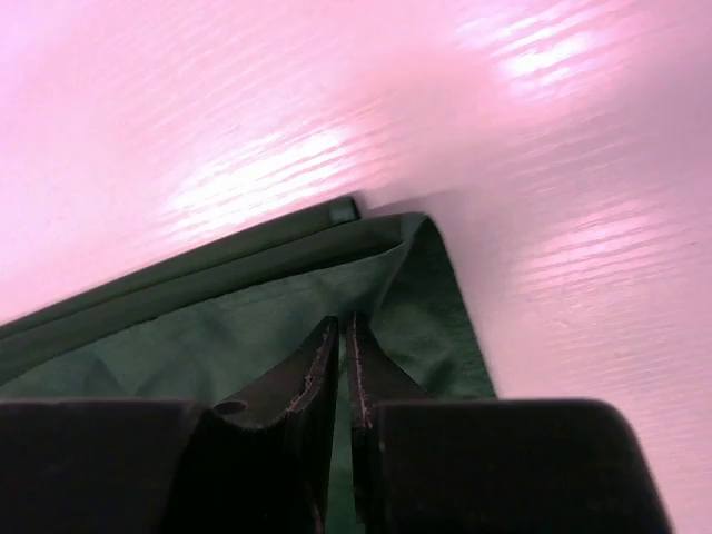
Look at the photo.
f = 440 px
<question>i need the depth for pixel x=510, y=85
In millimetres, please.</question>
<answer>135 mm</answer>
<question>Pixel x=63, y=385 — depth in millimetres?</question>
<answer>211 mm</answer>
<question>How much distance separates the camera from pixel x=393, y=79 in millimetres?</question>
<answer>141 mm</answer>
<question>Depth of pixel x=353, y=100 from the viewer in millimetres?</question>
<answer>146 mm</answer>
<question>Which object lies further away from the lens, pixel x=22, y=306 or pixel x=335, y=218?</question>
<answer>pixel x=22, y=306</answer>
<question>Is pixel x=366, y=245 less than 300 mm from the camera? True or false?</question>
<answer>true</answer>
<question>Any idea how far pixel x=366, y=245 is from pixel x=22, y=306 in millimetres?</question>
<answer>167 mm</answer>
